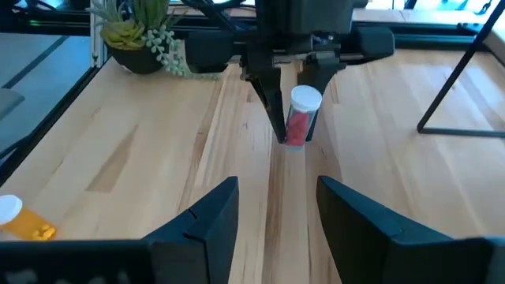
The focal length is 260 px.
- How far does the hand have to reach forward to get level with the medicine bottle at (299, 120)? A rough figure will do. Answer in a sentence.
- That'd be 12 centimetres.
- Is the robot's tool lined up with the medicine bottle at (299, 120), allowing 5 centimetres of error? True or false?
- True.
